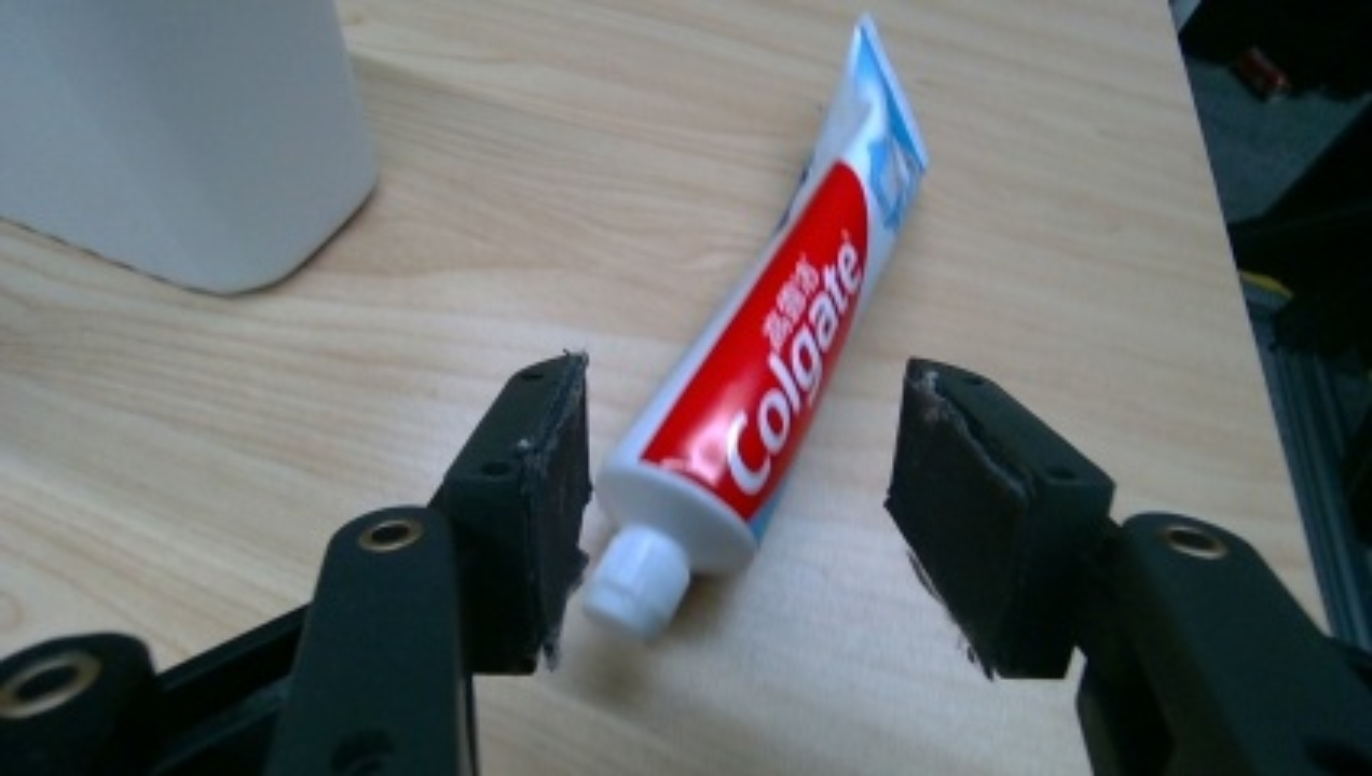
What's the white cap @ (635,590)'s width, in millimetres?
around 17 millimetres

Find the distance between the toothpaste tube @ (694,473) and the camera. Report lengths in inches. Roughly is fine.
around 5 inches

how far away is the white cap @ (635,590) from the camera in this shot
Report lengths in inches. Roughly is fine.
around 5 inches

